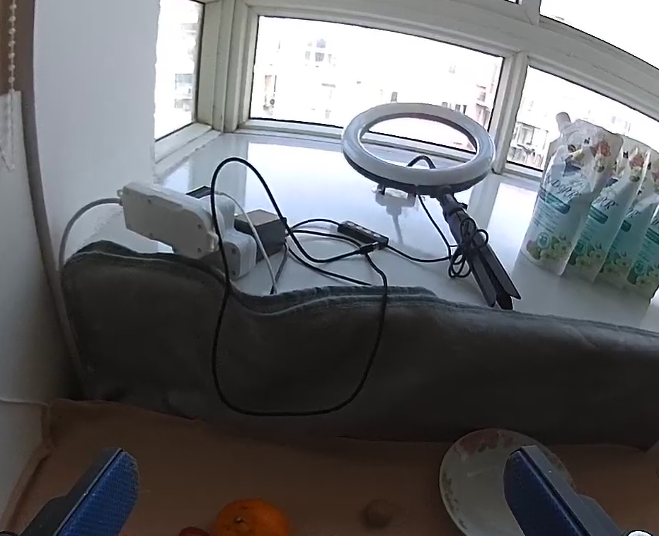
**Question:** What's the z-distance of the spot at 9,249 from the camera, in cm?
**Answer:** Somewhere near 33 centimeters.

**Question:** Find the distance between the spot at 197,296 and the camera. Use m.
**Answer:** The spot at 197,296 sits about 0.40 meters away.

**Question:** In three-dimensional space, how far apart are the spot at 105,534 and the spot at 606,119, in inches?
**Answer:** Close to 54 inches.

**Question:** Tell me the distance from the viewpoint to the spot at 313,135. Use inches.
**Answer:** About 42 inches from the camera.

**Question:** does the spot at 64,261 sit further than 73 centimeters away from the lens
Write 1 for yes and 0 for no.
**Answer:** 0

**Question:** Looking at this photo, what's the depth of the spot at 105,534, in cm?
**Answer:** I'd say 8 centimeters.

